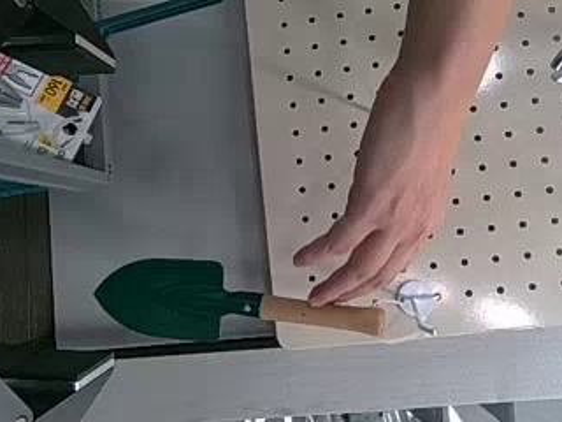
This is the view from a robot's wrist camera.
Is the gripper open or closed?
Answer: The gripper appears to be open.
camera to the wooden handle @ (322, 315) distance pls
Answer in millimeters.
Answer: 272
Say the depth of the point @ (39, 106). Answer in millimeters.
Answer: 277
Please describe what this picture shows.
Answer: A person's hand is touching the wooden handle of a green trowel that lies partly over a pale perforated board, with a packaged item visible at the left.
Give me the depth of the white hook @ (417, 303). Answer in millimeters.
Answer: 346
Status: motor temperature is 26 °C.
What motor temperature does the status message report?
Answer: 26 °C.
